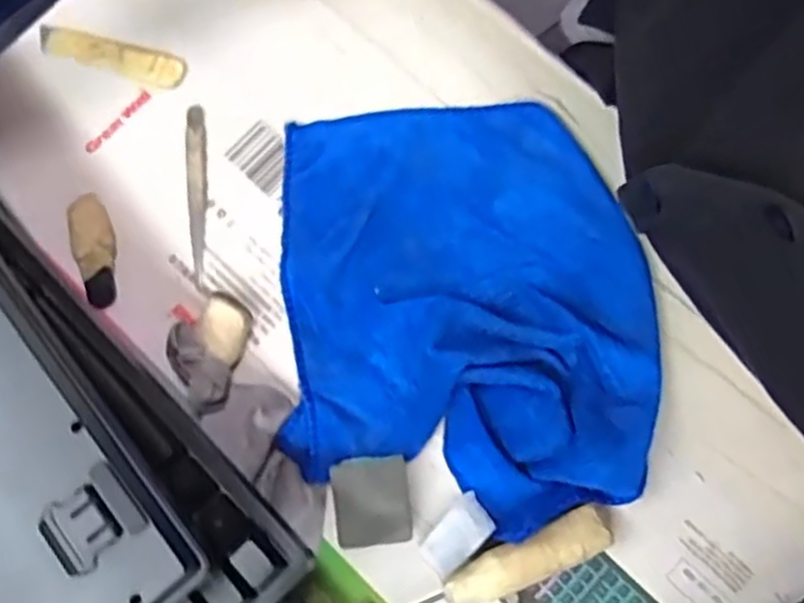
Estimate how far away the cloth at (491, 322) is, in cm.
43.1
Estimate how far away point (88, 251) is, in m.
0.455
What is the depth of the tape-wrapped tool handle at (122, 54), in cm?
49.4
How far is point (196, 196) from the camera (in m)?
0.464
